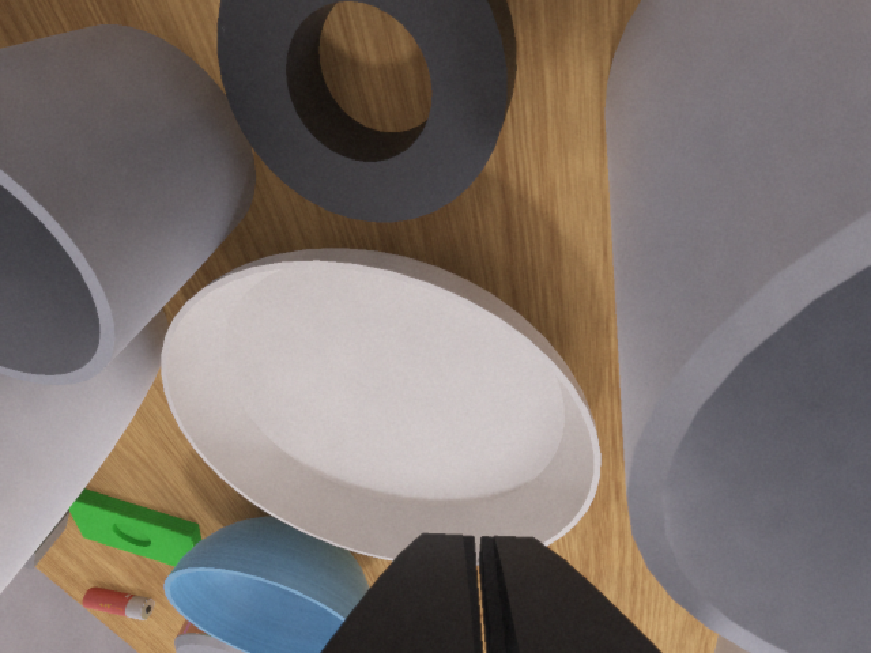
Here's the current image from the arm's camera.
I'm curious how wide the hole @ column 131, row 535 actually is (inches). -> 0.9
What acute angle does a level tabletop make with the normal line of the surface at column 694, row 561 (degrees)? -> 0
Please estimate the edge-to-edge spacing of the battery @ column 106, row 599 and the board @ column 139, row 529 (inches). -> 3.5
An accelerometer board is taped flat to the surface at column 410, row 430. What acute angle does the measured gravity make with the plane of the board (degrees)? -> 90
